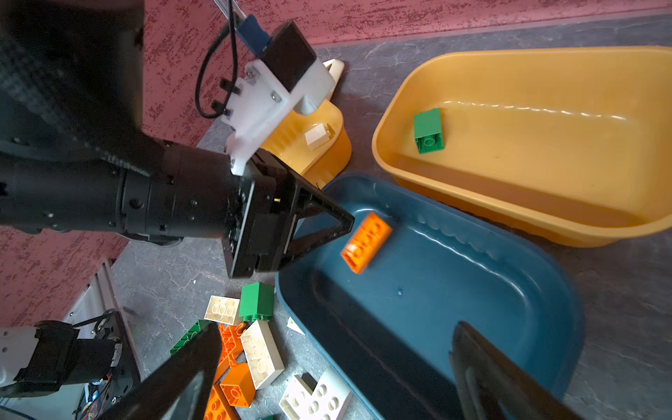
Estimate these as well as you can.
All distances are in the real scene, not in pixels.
The point at (486, 395) and the point at (277, 38): distance? Roughly is fine.
They're about 0.18 m apart.
distance camera the point at (135, 105)
Roughly is fine.
Depth: 0.11 m.
need distance the point at (298, 144) to the point at (135, 105)
Roughly is fine.
Roughly 0.35 m.
Tell me the distance from the viewpoint to the point at (486, 395). Roughly is fine.
The point at (486, 395) sits about 0.07 m away.
